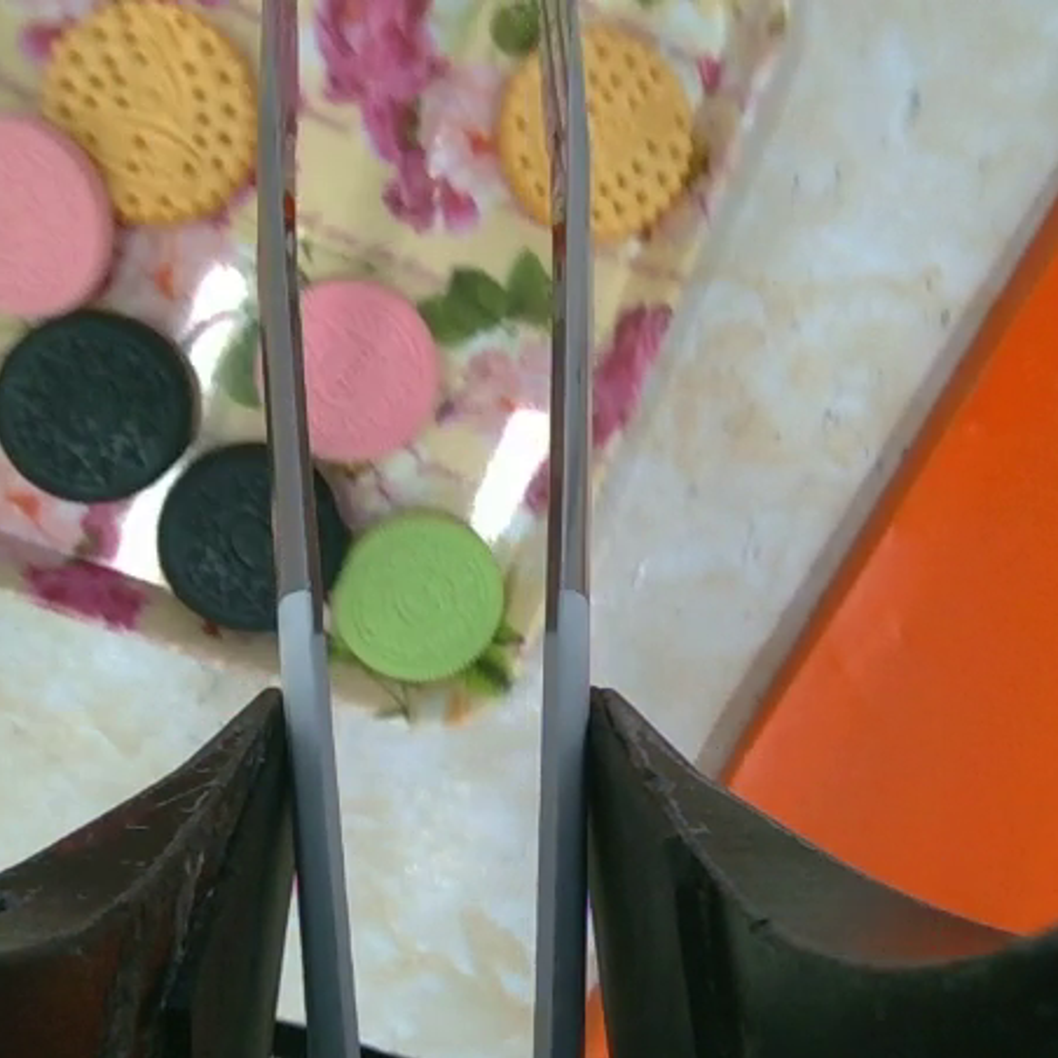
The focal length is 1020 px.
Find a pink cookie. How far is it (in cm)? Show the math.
Location: (371, 371)
Edges: (372, 284), (372, 459)
Apparent size = 459 - 284 = 175 px
Physical size ≈ 4.3 cm
Distance from the camera = focal length × physical size / apparent size = 1020 × 4.3 / 175 = 25.1 cm
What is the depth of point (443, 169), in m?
0.248
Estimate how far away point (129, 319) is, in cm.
23.8
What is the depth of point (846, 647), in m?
0.290
